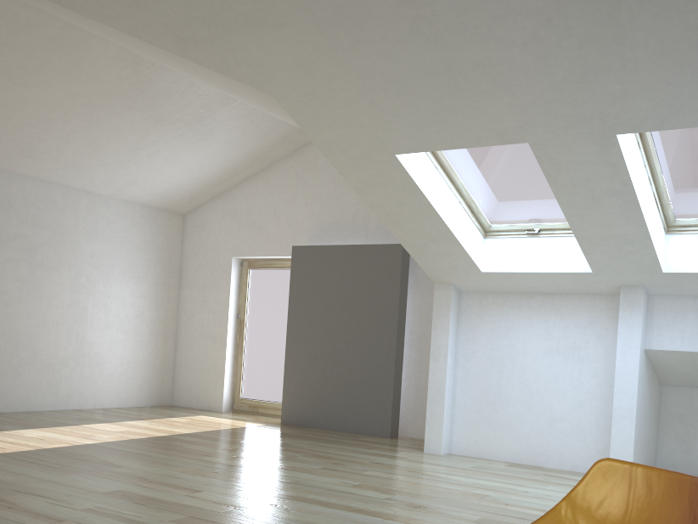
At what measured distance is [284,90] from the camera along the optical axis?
5.46 metres

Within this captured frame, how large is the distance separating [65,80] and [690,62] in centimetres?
583

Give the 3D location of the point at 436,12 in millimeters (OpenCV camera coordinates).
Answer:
(492, -1390, 4396)

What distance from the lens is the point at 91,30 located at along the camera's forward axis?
690 centimetres

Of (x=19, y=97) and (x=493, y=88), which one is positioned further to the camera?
(x=19, y=97)

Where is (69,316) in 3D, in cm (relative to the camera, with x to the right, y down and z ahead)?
(-349, 69, 955)

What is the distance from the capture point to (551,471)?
6.65m

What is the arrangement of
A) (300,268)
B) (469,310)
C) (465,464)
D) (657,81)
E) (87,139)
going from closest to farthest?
(657,81)
(465,464)
(469,310)
(87,139)
(300,268)

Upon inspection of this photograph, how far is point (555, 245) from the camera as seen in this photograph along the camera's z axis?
22.2 feet

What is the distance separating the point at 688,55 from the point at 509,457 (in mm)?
4235

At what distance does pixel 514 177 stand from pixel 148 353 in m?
6.28

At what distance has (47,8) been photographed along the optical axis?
632 cm

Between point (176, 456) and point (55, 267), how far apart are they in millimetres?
4071

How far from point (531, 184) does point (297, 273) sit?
3944 mm

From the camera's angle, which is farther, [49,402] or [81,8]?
[49,402]

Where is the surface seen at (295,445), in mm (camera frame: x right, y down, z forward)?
(-534, 1831, 7419)

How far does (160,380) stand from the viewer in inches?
422

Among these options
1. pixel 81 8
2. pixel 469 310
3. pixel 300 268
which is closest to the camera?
pixel 81 8

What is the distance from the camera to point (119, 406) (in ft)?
33.2

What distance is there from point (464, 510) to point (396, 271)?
4.24 metres

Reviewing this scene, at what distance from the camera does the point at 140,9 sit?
5.13 meters

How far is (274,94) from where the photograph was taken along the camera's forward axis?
553 cm

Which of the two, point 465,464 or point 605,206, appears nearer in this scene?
point 605,206
